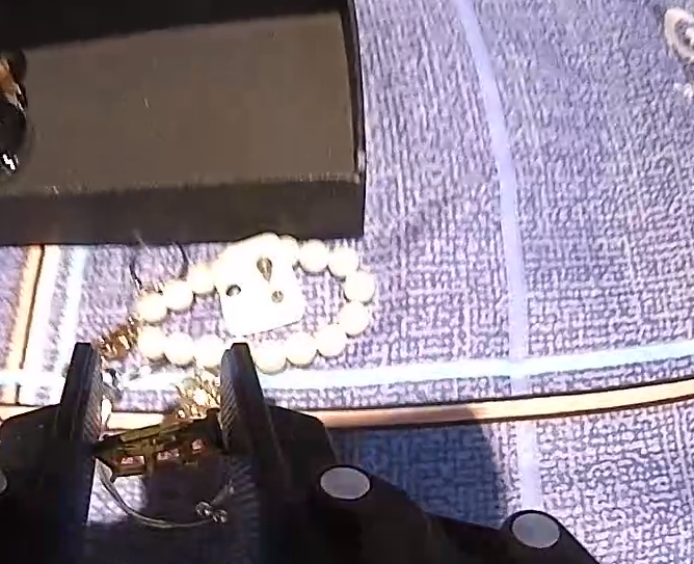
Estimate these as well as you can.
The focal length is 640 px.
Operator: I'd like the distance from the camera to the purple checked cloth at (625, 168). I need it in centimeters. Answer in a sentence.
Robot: The purple checked cloth at (625, 168) appears at a camera distance of 21.1 cm.
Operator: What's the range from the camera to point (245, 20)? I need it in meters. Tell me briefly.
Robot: In camera coordinates, point (245, 20) has a depth of 0.233 m.
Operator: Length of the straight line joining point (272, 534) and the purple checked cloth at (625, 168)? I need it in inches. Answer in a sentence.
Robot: The direct distance between point (272, 534) and the purple checked cloth at (625, 168) works out to 7.3 in.
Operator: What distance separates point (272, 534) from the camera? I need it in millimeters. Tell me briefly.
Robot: The z-distance from the camera to point (272, 534) is 79 mm.
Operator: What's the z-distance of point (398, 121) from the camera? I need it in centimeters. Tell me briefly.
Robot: Looking through the camera, point (398, 121) is about 21.8 cm away.
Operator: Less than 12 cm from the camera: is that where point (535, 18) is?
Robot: No.
